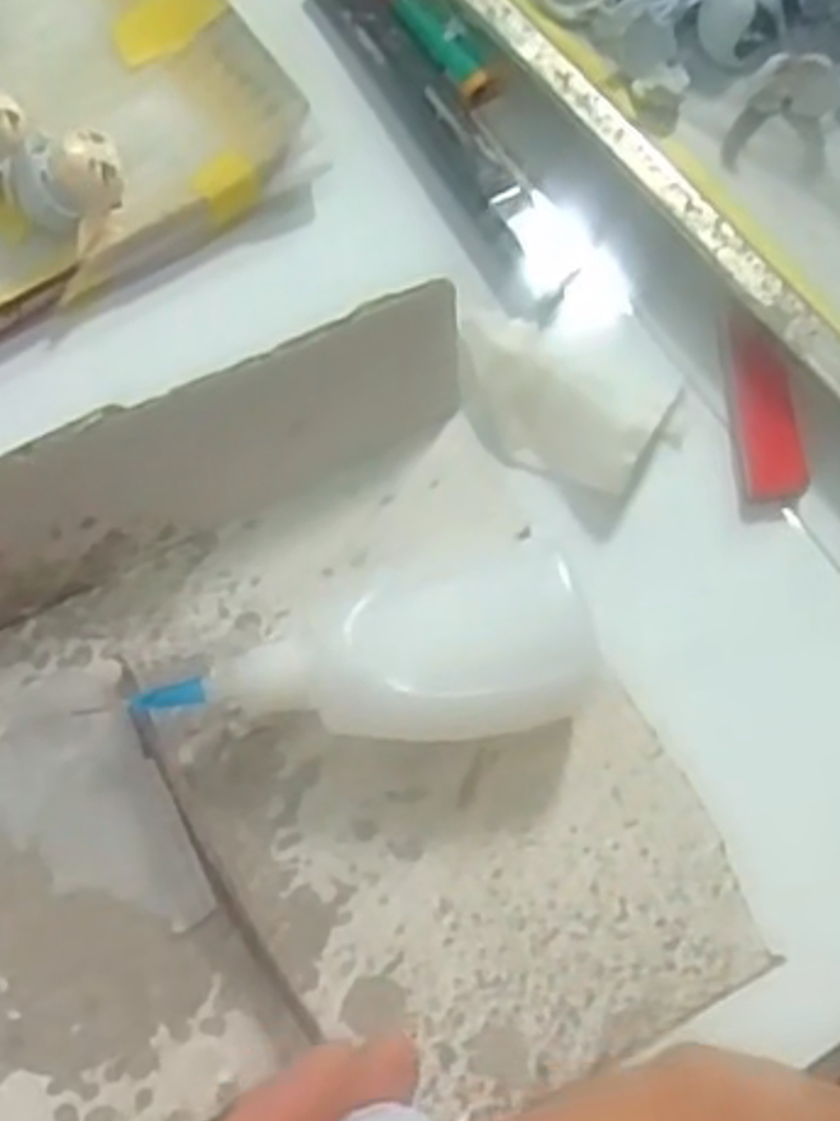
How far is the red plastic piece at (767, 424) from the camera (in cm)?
36.5
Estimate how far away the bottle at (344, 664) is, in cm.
32.2
